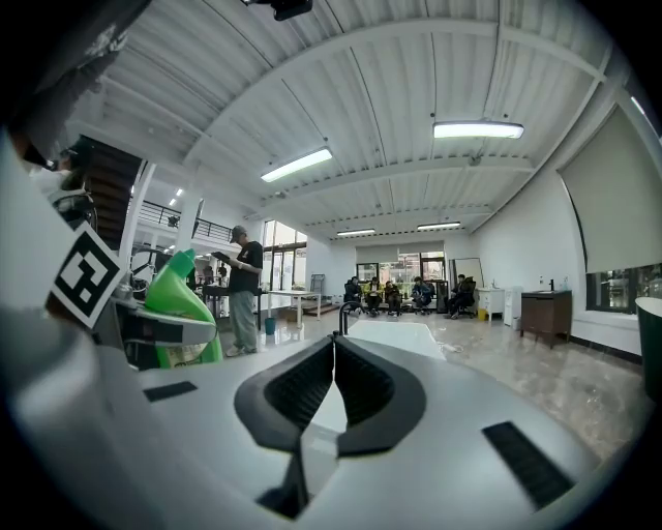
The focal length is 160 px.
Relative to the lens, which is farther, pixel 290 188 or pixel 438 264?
pixel 438 264

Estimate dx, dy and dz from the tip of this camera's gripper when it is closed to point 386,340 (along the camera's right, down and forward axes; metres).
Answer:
(0.453, 0.586, 1.053)

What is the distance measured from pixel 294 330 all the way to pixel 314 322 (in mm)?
854

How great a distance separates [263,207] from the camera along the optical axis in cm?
365.7

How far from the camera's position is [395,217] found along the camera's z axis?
13.966 feet

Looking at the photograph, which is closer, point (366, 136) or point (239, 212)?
point (366, 136)

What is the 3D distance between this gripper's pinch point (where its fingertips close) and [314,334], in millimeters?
3302

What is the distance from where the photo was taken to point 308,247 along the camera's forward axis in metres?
6.41

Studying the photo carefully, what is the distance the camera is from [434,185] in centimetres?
280.9

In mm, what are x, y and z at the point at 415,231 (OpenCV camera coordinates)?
(2932, -1071, 5045)

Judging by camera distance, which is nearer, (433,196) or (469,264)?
(433,196)

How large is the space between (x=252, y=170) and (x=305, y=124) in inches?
52.87

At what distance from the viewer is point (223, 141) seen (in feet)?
5.80

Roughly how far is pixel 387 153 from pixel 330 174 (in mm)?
1113

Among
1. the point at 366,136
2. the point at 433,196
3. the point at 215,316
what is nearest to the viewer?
the point at 366,136

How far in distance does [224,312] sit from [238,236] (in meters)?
1.68

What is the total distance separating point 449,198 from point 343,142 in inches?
116.42

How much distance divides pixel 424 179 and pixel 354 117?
1.93 meters

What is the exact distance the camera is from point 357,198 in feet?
11.87

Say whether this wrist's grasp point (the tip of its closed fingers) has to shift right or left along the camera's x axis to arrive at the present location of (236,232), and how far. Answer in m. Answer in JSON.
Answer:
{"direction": "left", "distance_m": 1.222}

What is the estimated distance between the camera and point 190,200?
6.985 ft

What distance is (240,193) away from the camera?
307.8 cm

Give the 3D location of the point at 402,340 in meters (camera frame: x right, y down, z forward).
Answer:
(0.581, 0.638, 1.132)

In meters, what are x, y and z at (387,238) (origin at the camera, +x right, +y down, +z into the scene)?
(1.976, -0.826, 5.330)

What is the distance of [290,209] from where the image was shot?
13.969 feet

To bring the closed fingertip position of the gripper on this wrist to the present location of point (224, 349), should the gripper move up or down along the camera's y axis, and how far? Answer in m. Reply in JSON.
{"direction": "down", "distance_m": 1.290}

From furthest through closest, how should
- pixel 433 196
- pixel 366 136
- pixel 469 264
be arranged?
pixel 469 264
pixel 433 196
pixel 366 136
